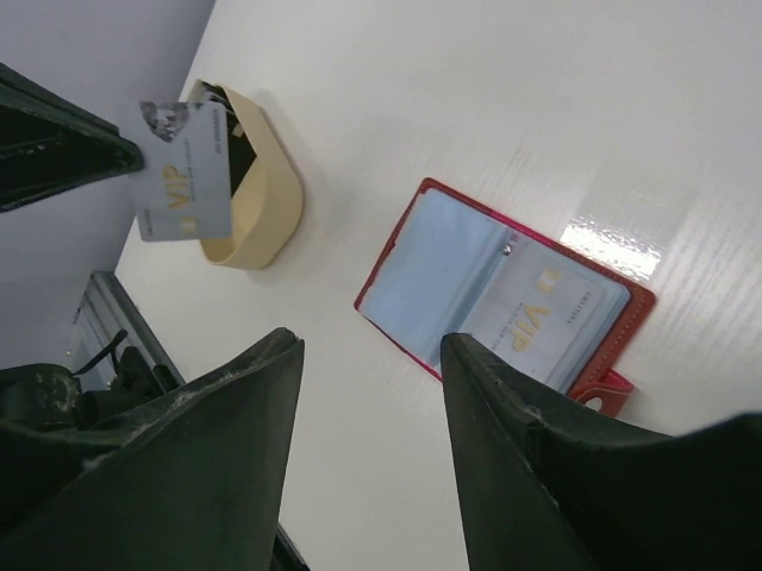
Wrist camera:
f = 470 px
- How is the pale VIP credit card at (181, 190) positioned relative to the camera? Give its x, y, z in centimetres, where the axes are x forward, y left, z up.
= [26.9, 11.3, 5.3]
